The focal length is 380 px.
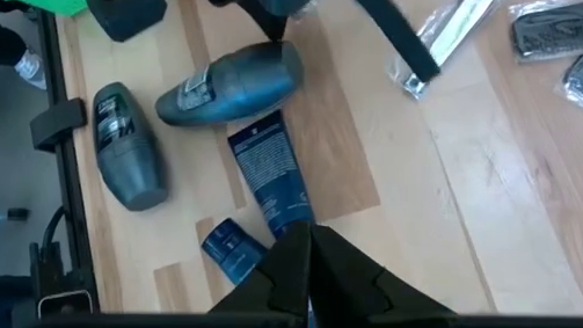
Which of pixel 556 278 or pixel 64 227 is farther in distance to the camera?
pixel 64 227

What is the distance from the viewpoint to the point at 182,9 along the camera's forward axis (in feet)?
1.02

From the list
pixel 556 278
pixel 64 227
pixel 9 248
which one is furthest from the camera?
pixel 9 248

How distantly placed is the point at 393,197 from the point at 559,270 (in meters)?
0.10

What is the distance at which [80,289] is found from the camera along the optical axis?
28.0 cm

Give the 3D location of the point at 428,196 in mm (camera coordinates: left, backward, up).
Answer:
(-86, -241, -21)

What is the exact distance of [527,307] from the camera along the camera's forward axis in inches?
8.58

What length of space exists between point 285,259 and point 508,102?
0.713ft

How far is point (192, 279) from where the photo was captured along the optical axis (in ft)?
0.89

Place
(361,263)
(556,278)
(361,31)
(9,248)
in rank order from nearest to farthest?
1. (361,263)
2. (556,278)
3. (361,31)
4. (9,248)

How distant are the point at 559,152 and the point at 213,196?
0.22 meters

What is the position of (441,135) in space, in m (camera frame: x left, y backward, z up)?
(-0.095, -0.246, 0.018)

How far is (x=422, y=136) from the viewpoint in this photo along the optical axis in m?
0.25

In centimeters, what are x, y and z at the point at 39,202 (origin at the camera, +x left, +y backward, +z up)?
(92.4, -132.8, -14.0)

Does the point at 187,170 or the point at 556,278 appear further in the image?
the point at 187,170

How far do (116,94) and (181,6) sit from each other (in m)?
0.09

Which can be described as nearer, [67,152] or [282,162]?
[282,162]

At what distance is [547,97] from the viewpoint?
0.23m

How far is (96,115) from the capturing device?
283 millimetres

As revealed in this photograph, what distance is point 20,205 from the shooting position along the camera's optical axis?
1.35 m

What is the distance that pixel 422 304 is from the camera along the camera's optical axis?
0.06 metres

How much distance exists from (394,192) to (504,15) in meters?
0.13

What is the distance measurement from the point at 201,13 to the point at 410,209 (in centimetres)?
22.3
